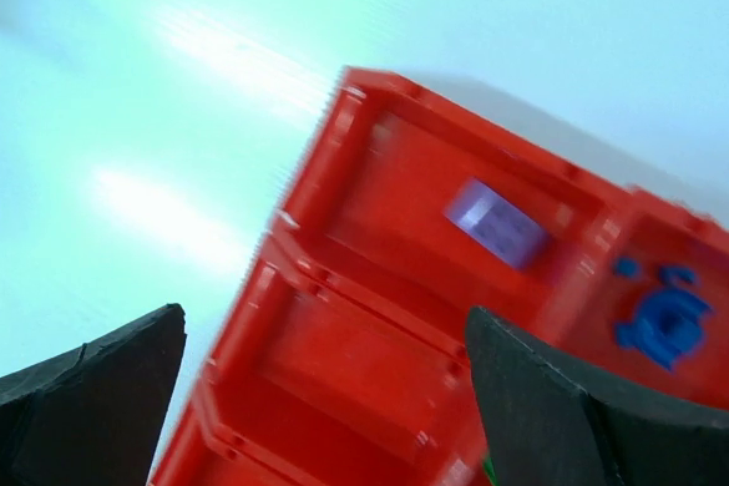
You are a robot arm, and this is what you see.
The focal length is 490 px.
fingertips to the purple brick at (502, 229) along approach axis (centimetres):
13.1
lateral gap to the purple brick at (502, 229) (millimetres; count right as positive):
108
